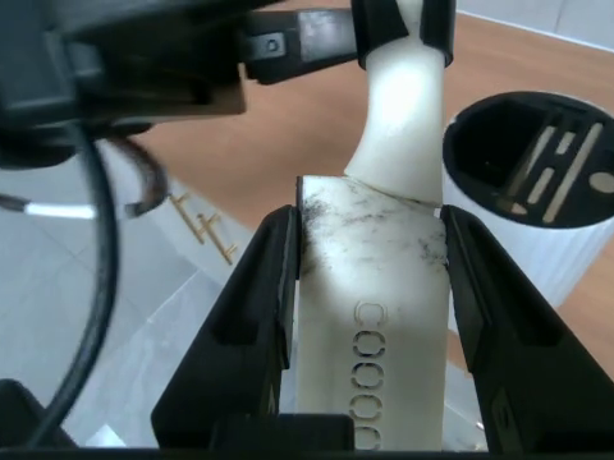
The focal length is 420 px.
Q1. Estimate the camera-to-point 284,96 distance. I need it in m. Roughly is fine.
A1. 0.78

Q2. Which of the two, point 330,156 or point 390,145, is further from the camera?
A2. point 330,156

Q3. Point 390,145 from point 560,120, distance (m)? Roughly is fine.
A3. 0.26

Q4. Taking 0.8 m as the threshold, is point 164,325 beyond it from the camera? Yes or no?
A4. yes

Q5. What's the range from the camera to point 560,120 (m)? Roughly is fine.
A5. 0.33

